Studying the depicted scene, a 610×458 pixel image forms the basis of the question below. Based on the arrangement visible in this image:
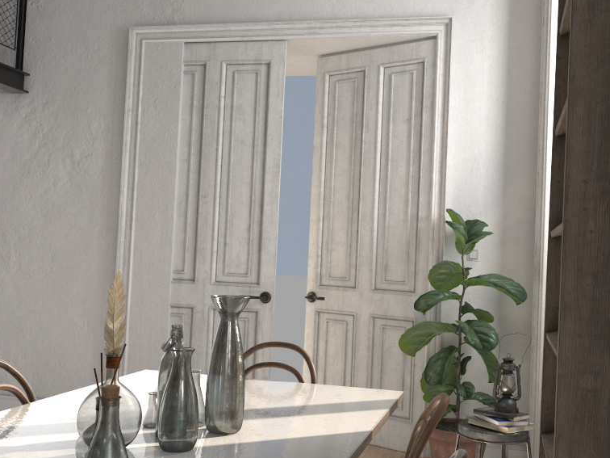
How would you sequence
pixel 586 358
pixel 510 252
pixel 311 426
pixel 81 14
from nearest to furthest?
1. pixel 586 358
2. pixel 311 426
3. pixel 510 252
4. pixel 81 14

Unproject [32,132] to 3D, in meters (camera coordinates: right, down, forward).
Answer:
(-2.08, -0.74, 5.62)

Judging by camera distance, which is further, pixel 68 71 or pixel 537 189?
pixel 68 71

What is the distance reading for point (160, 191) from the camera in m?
5.30

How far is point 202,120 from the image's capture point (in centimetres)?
527

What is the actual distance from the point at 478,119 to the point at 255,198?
164 cm

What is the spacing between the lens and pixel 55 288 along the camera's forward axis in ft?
18.0

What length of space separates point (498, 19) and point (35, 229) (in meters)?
3.71

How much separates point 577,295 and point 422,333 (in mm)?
3230

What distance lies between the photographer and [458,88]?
4.74 metres

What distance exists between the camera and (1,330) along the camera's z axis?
5.61m

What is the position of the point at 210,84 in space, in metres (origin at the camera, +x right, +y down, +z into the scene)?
(-0.68, -1.05, 5.25)

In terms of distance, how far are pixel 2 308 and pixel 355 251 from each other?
2.75m

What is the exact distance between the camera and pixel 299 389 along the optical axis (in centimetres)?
272

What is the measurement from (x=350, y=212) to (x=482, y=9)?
1662 mm

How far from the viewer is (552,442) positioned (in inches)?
66.1

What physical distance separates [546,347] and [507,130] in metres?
3.10

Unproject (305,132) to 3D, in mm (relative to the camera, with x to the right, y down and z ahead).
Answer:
(41, -6247, 46236)

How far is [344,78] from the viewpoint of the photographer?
17.4 ft

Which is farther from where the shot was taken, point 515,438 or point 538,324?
point 538,324

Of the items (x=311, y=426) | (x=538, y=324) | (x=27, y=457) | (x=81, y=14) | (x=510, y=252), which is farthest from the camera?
(x=81, y=14)

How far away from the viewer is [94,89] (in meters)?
5.49
